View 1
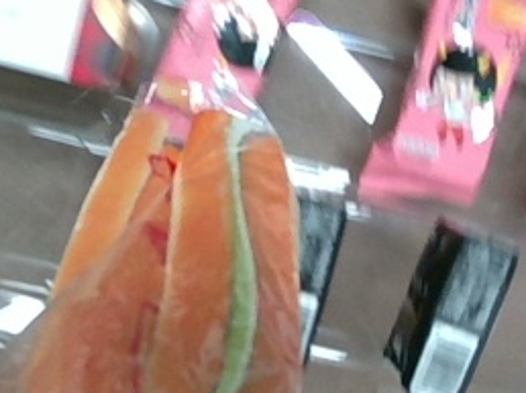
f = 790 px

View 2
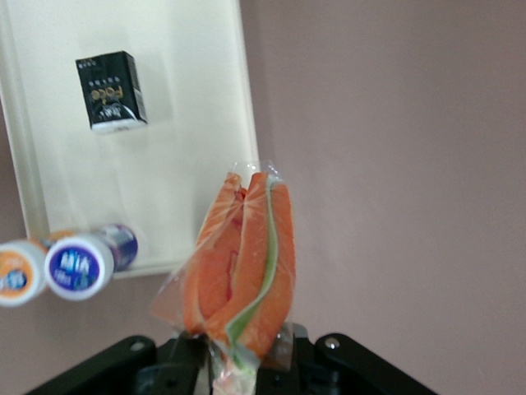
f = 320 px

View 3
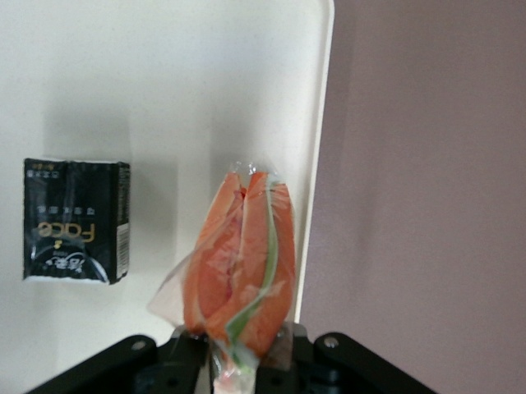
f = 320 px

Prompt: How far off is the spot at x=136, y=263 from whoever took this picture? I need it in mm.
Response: 213

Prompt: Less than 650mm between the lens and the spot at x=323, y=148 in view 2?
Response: yes

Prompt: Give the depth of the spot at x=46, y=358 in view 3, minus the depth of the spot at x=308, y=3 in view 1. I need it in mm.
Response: -229

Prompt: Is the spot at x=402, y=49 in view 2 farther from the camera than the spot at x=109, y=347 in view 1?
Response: yes

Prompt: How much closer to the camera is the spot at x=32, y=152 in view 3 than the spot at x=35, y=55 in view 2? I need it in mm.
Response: 139

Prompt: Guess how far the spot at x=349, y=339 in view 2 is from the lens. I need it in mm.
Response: 103

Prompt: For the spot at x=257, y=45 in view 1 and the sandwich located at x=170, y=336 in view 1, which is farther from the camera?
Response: spot at x=257, y=45 in view 1

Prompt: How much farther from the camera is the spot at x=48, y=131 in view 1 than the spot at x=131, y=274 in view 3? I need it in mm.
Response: 221

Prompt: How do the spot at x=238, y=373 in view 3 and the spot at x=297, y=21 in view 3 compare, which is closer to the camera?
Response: spot at x=238, y=373 in view 3

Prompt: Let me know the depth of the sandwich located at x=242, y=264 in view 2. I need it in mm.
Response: 120

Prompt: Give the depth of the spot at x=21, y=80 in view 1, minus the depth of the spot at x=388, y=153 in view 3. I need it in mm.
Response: 209

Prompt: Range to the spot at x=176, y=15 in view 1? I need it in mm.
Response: 433

